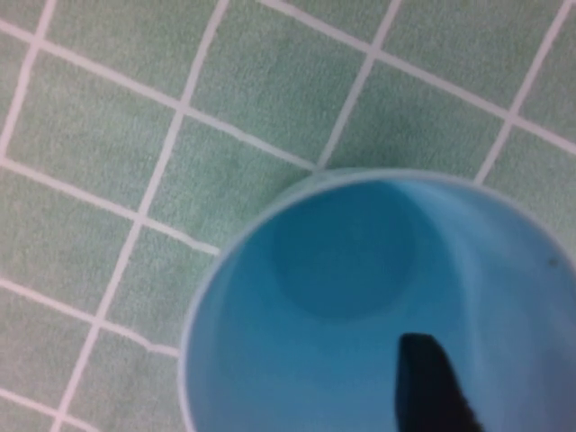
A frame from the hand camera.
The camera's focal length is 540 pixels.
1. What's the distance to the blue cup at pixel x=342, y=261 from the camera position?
0.192 m
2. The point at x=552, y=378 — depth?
0.119 m
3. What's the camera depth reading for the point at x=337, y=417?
0.149 m
